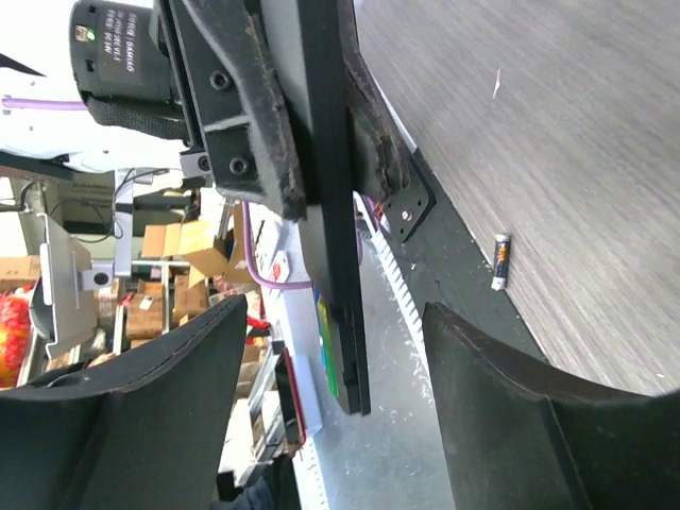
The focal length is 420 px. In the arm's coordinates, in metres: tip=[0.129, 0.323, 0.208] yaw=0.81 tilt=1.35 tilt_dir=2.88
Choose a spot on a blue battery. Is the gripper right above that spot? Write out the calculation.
Blue battery: at (502, 254)
Where the gripper would land: (647, 312)
Gap right in the picture ≈ -0.095 m
Gap up in the picture ≈ 0.046 m
Picture right, in the arm's axes = (cos(yaw), sin(yaw)) = (cos(0.81), sin(0.81)) = (0.689, 0.724)
Picture up, in the arm's axes = (-sin(yaw), cos(yaw)) = (-0.724, 0.689)
Move = gap right × picture right + gap up × picture up = -0.095 × (0.689, 0.724) + 0.046 × (-0.724, 0.689) = (-0.099, -0.037) m
New position = tip + move = (0.129, 0.323) + (-0.099, -0.037) = (0.030, 0.286) m
Length of the move = √((-0.099)² + (-0.037)²) = 0.106 m
Lined up (within 0.02 m)? 0.106 ≥ 0.02, so no
